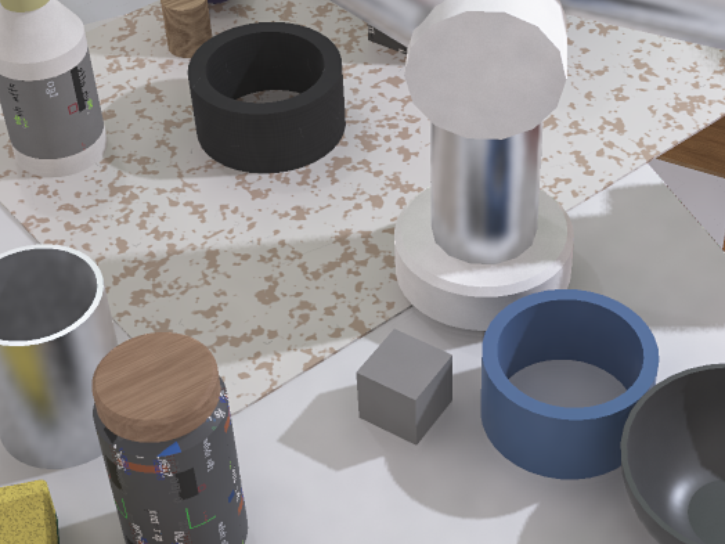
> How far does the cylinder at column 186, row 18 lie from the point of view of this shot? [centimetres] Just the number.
101.0
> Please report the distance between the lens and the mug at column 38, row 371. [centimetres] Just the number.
72.8
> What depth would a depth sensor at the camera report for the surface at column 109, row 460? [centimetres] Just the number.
66.9
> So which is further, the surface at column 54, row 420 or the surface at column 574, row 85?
surface at column 574, row 85
